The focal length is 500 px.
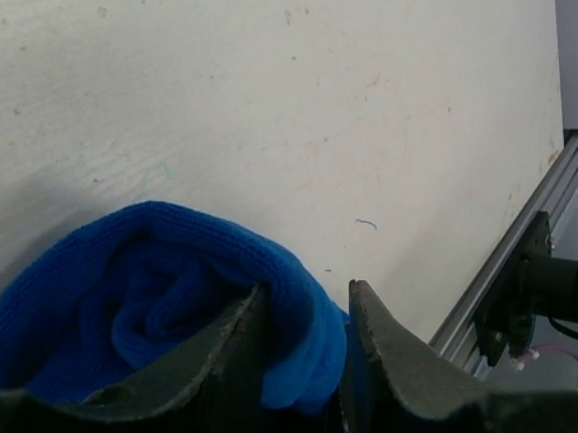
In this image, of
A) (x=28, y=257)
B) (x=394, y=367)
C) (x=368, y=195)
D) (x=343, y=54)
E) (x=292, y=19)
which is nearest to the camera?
(x=394, y=367)

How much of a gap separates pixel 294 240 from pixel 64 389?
13.2 cm

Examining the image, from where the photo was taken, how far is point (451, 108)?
386 millimetres

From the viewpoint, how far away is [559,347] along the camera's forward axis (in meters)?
0.59

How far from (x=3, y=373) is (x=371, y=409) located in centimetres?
13.3

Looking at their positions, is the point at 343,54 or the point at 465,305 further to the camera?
the point at 465,305

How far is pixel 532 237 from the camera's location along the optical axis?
529mm

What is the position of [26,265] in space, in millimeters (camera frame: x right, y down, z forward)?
(-87, 16, 175)

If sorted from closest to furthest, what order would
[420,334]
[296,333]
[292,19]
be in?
[296,333] → [292,19] → [420,334]

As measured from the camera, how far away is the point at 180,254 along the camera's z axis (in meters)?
0.16

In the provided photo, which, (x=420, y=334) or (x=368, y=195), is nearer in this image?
(x=368, y=195)

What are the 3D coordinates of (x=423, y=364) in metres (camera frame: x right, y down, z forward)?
(0.023, 0.025, 0.082)

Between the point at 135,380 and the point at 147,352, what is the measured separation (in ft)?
0.26

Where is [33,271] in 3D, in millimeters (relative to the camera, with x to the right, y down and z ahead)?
(-79, 17, 163)

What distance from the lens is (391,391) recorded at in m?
0.07

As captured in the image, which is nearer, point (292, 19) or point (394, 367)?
point (394, 367)

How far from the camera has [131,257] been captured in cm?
17.0

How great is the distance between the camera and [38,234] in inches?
6.96

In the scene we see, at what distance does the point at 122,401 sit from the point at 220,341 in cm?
3.0

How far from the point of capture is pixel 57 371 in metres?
0.17

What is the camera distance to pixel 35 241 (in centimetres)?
17.6

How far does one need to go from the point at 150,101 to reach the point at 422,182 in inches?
8.81

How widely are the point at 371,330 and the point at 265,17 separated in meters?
0.18
